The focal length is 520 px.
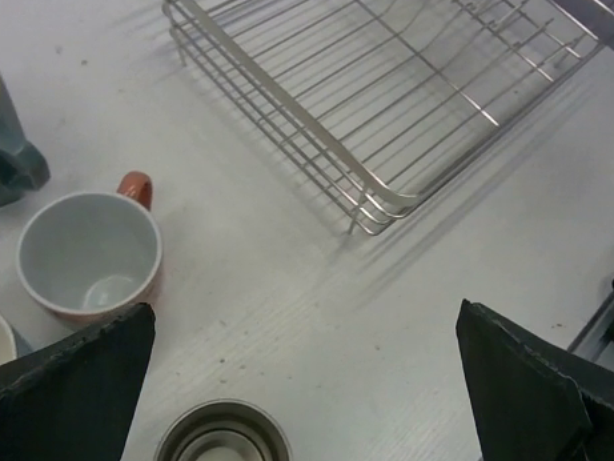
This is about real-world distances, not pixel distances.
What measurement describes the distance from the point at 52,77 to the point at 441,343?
41.8 cm

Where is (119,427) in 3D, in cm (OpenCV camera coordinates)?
(-4.7, 4.9, 13.0)

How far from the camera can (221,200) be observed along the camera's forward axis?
0.454 meters

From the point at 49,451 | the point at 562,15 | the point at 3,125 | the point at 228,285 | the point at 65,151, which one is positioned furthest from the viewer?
the point at 562,15

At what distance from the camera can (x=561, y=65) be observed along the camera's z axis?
60.9cm

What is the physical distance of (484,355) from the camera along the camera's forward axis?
12.5 centimetres

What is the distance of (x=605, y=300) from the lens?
1.556 ft

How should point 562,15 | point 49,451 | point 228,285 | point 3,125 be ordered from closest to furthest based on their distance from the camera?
point 49,451, point 3,125, point 228,285, point 562,15

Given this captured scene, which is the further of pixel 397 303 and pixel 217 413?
pixel 397 303

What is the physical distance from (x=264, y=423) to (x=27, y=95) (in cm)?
36.1

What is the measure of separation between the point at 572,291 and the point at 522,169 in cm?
13.5

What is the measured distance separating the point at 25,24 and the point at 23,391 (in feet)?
1.704

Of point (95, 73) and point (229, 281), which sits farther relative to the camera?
point (95, 73)

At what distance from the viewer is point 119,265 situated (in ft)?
1.313

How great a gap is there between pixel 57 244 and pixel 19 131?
3.80 inches

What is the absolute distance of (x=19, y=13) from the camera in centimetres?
51.2

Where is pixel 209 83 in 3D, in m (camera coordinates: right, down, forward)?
(-0.093, -0.141, 0.511)

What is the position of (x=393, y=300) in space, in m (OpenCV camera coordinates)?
(0.074, 0.060, 0.437)

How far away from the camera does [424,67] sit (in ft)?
1.867

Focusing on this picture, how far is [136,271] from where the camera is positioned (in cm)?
40.4

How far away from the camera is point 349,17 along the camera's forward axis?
584mm

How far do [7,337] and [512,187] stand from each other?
17.65 inches
